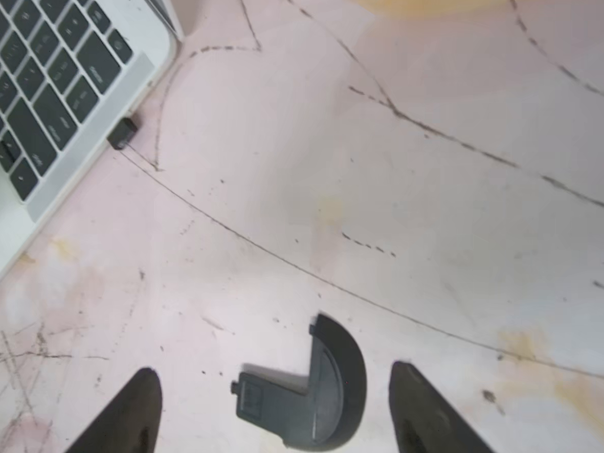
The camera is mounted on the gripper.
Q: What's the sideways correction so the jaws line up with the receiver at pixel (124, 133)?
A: That's 0.072 meters to the left.
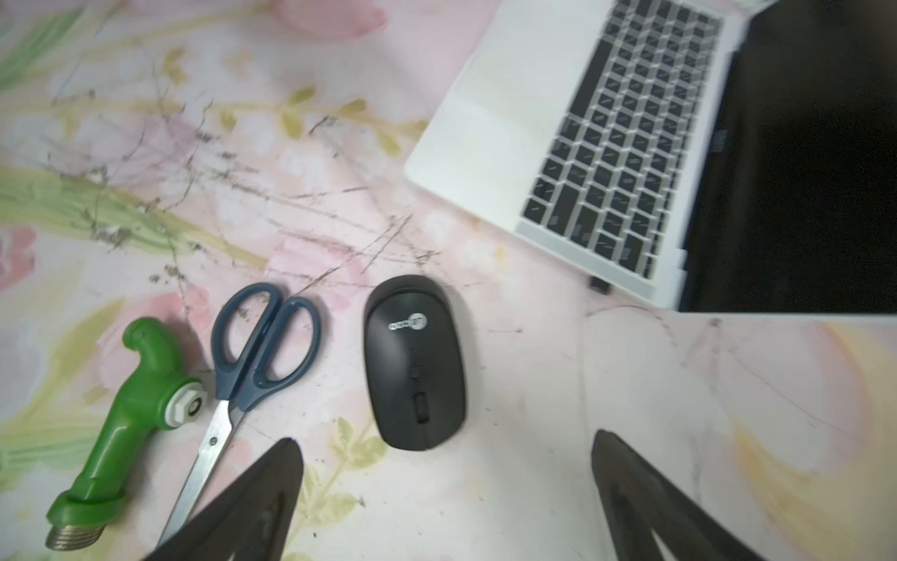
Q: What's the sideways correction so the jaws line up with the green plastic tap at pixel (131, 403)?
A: That's 0.171 meters to the left.
